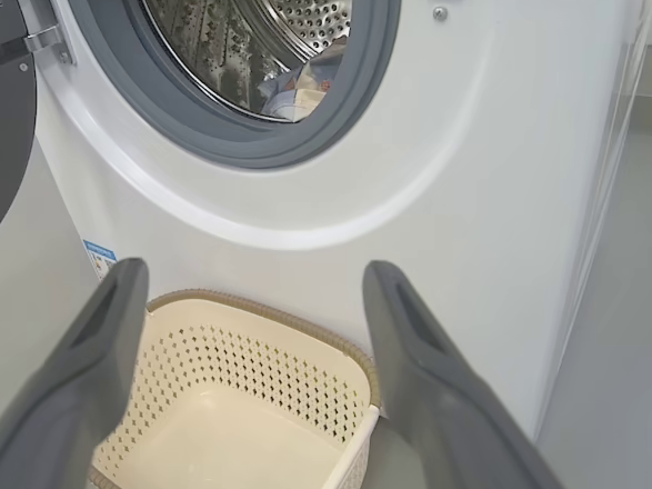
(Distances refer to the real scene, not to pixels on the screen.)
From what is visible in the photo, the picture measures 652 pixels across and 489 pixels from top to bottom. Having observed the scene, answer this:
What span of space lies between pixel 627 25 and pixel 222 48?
0.565m

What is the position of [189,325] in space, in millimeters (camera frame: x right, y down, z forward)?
(-163, 96, 632)

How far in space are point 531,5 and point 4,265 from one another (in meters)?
0.954

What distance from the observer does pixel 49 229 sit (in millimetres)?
1017

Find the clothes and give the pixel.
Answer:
(307, 93)

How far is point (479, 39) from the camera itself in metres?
0.349

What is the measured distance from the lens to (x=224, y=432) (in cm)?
63.6

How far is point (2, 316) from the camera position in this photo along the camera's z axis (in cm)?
81.9

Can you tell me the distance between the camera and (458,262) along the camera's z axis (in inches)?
17.15

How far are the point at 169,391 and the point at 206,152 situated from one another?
30.6cm

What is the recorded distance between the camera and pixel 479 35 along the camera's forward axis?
347 mm

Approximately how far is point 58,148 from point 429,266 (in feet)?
1.493

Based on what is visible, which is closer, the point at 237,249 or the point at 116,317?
the point at 116,317

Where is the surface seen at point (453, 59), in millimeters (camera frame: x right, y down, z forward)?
(80, -119, 365)

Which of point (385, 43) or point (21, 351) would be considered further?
point (21, 351)

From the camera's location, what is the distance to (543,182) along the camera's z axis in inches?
14.43

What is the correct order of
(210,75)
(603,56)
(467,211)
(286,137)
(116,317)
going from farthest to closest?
(210,75), (286,137), (467,211), (603,56), (116,317)

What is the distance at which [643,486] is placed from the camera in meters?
0.568

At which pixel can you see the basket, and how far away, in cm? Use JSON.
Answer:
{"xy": [240, 332], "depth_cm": 61.9}
